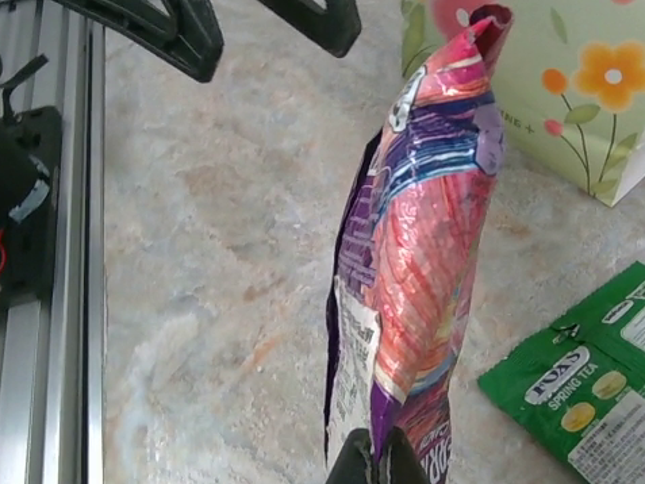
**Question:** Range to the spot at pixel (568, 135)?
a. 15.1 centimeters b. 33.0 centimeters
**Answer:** b.

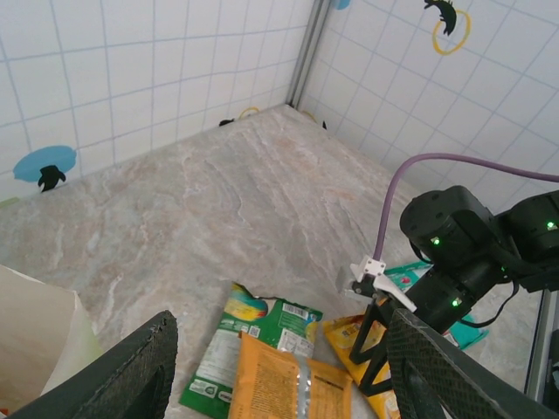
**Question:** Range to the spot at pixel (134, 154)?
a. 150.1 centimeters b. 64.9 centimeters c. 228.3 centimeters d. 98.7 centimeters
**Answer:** b.

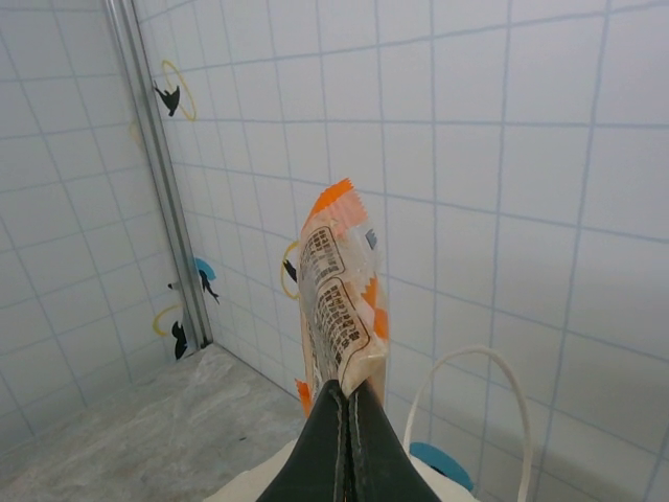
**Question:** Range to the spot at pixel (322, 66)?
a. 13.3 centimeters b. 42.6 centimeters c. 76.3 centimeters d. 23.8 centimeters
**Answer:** b.

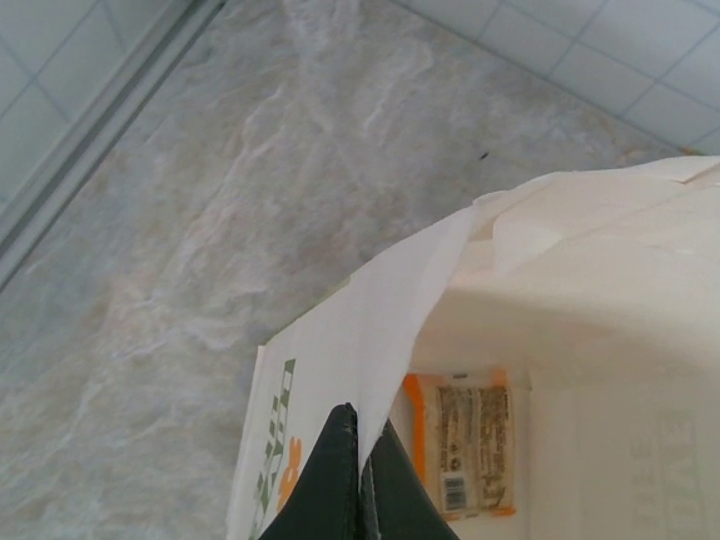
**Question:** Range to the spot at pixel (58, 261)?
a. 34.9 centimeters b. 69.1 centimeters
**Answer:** a.

